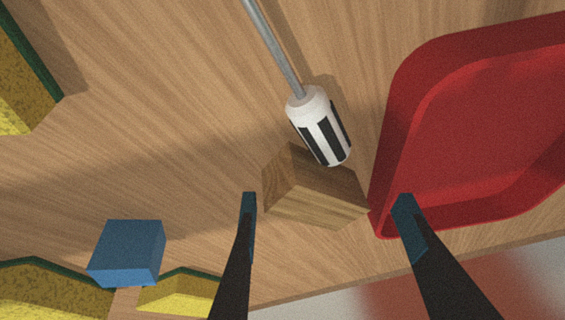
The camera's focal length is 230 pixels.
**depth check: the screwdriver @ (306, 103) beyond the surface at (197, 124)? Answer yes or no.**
No.

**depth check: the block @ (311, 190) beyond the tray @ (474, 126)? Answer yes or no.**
No.

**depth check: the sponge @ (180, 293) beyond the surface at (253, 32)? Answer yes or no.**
Yes.

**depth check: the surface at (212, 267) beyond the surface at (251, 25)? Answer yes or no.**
Yes.

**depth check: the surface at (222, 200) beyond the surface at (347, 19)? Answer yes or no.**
Yes.

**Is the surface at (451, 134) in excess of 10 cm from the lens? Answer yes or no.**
Yes.

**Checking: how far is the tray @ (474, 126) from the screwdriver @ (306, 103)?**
Roughly 11.9 cm.

